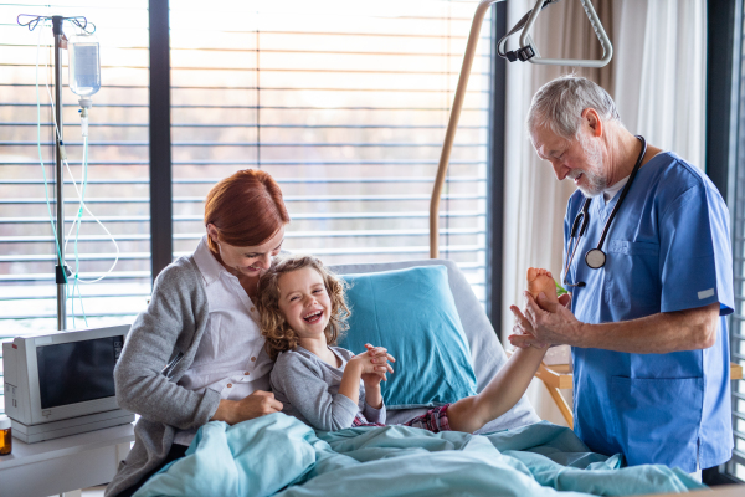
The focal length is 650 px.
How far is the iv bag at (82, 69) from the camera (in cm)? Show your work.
Opposite edges: (84, 35), (85, 96)
Physical size ≈ 20.1 cm
Size in the image = sqrt((85 - 84)^2 + (96 - 35)^2) = 61 px
Distance from the camera = focal length * physical size / size in the image = 650 * 20.1 / 61 = 214.2 cm
